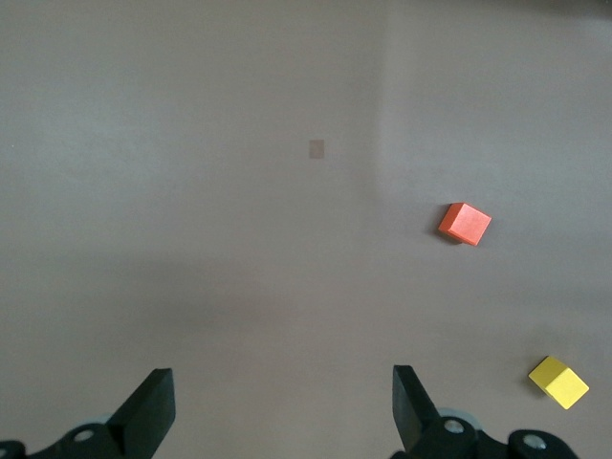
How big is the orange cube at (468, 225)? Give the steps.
Real span ≈ 6.3 cm
Edge pixels: (445, 213), (483, 233)
Span in the image = √((483 − 445)² + (233 − 213)²) = 43 px
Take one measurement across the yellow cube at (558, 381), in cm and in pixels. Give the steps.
Real span ≈ 5.4 cm
Edge pixels: (547, 395), (570, 368)
Span in the image = √((570 − 547)² + (395 − 368)²) = 35 px
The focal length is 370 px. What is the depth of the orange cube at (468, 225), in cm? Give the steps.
Distance from the camera = focal length × real span ÷ span in the image = 370 × 6.3 ÷ 43 = 54.2 cm
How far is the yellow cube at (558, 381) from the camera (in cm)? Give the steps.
Distance from the camera = focal length × real span ÷ span in the image = 370 × 5.4 ÷ 35 = 57.1 cm
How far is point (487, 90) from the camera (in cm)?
57.7
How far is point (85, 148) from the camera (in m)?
0.587
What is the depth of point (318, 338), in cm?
60.7
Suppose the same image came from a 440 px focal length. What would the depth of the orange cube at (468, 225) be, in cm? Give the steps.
Distance from the camera = focal length × real span ÷ span in the image = 440 × 6.3 ÷ 43 = 64.5 cm
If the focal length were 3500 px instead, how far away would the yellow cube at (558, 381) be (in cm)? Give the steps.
Distance from the camera = focal length × real span ÷ span in the image = 3500 × 5.4 ÷ 35 = 540.0 cm
